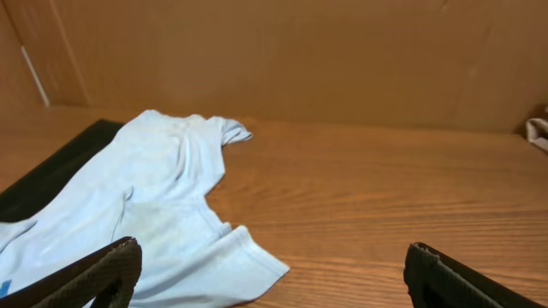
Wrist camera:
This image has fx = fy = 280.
### Left/right offset of the black garment at x=29, y=195 with respect to the end effector in cm?
left 30.8cm

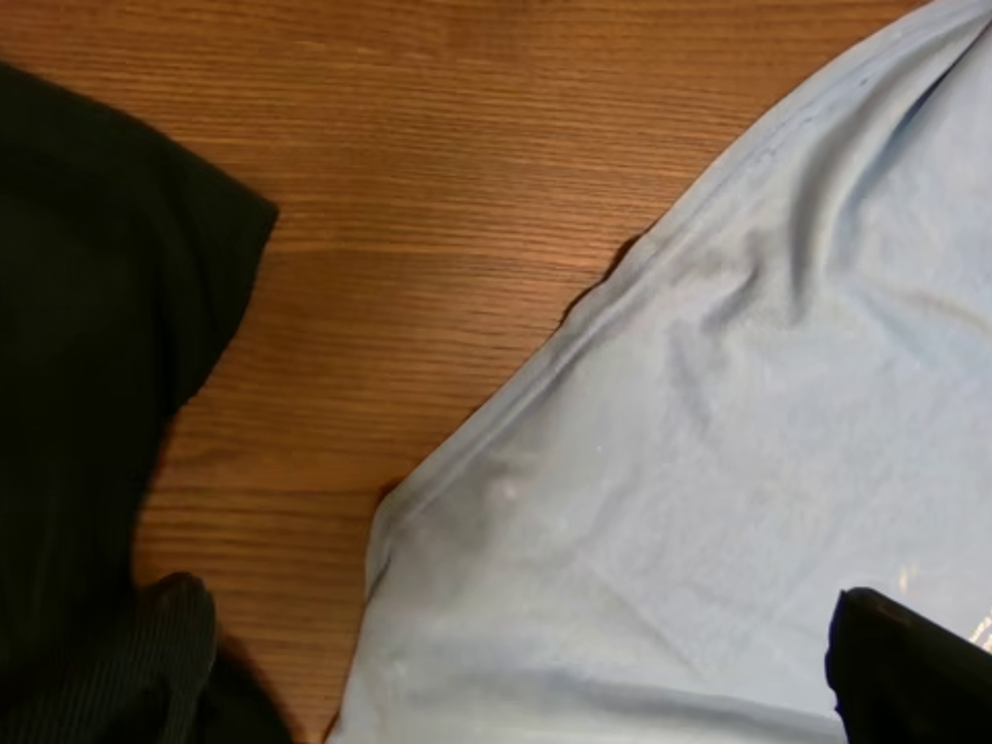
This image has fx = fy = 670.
### Left/right offset of the black garment at x=60, y=238 with respect to the end effector in cm?
left 18.3cm

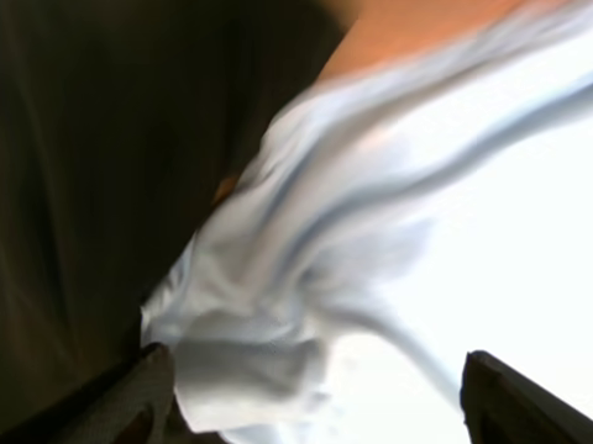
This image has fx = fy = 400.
### Left/right offset of the black garment at x=103, y=100 with respect to the end effector in cm?
left 9.7cm

